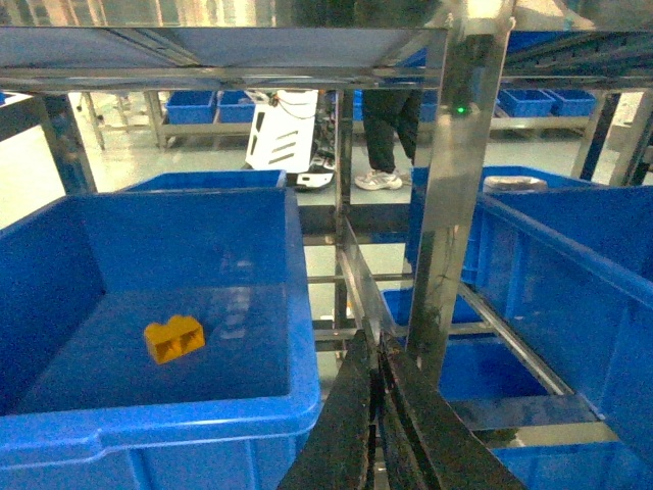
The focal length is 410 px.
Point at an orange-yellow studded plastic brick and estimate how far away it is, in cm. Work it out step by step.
Pixel: (170, 341)
Opposite edges: (147, 347), (202, 328)
Span in pixels = sqrt((202 - 147)^2 + (347 - 328)^2) = 58 px
Real span ≈ 7.1 cm
Depth = focal length * real span / span in pixels = 410 * 7.1 / 58 = 50.2 cm
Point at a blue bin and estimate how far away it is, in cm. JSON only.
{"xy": [98, 265], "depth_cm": 66.8}
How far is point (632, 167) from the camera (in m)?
1.031
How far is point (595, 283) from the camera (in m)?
0.418
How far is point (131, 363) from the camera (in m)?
0.533
